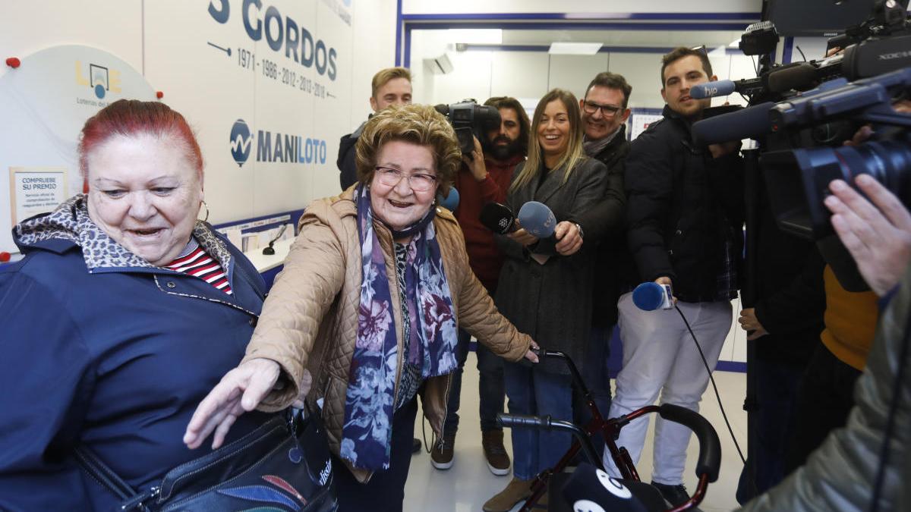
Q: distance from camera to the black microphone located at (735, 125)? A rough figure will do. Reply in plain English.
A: Depth: 4 feet.
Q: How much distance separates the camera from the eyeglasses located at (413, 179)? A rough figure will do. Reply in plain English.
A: 5 feet or so.
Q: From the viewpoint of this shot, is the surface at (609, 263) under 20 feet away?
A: Yes
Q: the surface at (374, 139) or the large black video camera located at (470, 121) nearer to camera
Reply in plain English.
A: It's the surface at (374, 139).
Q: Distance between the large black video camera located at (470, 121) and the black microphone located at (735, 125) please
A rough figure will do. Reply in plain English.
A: They're about 4 feet apart.
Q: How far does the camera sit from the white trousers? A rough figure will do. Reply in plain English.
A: Approximately 8 feet.
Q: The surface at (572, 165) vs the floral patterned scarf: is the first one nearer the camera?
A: No
